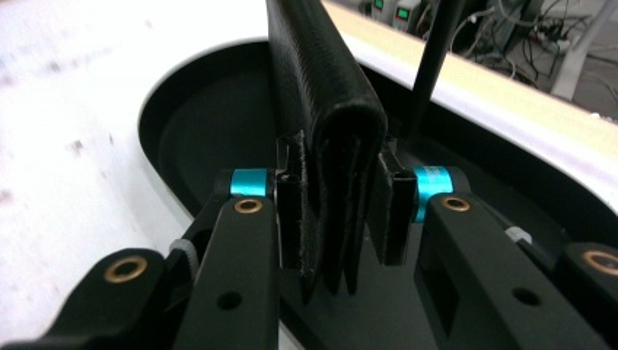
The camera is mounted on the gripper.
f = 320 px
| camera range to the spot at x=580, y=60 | 129.0 cm. |
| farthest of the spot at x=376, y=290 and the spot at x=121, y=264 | The spot at x=376, y=290. |
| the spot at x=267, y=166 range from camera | 20.7 cm. |
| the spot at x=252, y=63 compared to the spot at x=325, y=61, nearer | The spot at x=325, y=61. |
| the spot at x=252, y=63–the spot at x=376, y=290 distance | 19.6 cm. |
